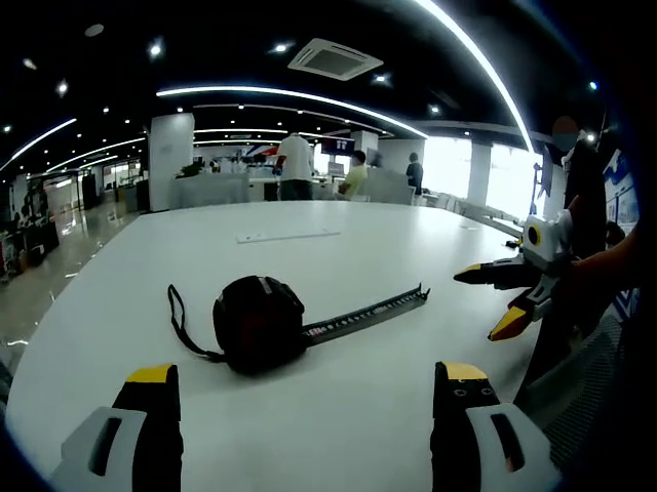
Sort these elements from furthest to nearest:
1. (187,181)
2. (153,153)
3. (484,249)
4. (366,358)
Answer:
(153,153)
(187,181)
(484,249)
(366,358)

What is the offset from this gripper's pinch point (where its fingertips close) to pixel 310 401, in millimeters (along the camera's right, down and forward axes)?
(-10, 67, 50)

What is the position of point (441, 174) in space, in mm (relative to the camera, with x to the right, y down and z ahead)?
(3268, -2253, 4756)

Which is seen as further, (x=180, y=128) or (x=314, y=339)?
(x=180, y=128)

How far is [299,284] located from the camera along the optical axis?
1.155 feet

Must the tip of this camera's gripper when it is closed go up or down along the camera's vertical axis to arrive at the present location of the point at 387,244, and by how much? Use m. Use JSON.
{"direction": "up", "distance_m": 0.102}

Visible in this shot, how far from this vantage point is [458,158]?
13.881ft

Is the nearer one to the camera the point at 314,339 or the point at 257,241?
the point at 314,339

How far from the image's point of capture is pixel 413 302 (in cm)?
31.4

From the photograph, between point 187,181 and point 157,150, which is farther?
point 157,150

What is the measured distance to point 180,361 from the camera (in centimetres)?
18.1

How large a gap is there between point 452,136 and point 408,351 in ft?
20.14

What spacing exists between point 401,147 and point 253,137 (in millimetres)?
4401

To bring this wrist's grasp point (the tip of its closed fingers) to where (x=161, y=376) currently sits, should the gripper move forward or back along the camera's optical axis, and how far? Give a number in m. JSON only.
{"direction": "back", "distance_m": 0.046}

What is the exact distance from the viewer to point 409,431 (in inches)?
5.19

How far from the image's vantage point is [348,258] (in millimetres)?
464

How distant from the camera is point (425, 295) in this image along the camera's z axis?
32.7 cm

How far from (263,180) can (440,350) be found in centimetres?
385.8

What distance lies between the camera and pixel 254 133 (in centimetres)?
523.5

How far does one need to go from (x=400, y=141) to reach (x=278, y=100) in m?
3.89

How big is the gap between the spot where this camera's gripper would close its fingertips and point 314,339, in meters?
0.12

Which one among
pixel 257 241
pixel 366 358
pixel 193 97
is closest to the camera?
pixel 366 358

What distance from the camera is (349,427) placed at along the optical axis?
0.14 metres

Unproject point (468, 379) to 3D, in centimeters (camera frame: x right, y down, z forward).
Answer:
(7.1, 5.6, 7.3)

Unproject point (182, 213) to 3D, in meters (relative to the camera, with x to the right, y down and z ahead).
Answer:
(-0.582, -0.200, 0.793)

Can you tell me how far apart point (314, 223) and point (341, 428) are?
627mm

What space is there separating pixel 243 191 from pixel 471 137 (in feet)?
18.22
